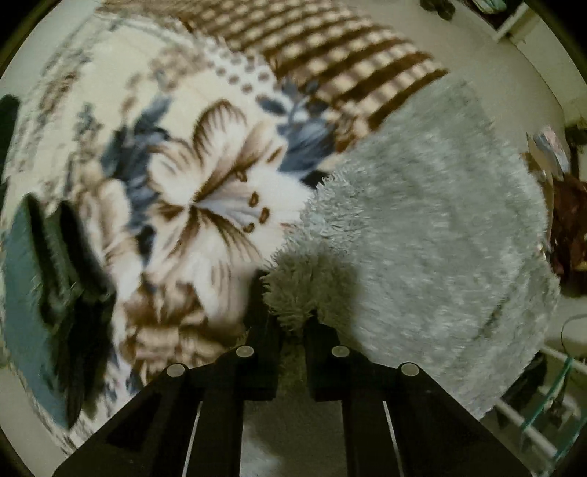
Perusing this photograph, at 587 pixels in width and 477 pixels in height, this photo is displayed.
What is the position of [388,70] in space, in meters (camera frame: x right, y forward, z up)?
(0.058, 0.094, 0.107)

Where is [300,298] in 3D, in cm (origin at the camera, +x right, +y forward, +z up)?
(0.4, 9.5, -2.1)

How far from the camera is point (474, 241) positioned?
0.294 ft

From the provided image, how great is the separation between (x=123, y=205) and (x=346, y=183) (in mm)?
122

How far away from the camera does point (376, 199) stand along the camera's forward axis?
0.321 feet

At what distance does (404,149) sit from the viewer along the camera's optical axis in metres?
0.10

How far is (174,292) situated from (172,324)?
0.02 metres

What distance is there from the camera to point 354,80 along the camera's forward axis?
95 millimetres

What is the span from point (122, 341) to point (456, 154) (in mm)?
227

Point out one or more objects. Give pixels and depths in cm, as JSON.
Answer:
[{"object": "grey fluffy pants", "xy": [421, 228], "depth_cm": 9.5}]

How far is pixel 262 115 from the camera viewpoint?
0.10 metres

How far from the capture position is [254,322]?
10.1cm

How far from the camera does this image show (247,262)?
0.330 feet

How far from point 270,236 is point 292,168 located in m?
0.03

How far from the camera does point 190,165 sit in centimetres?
9.9
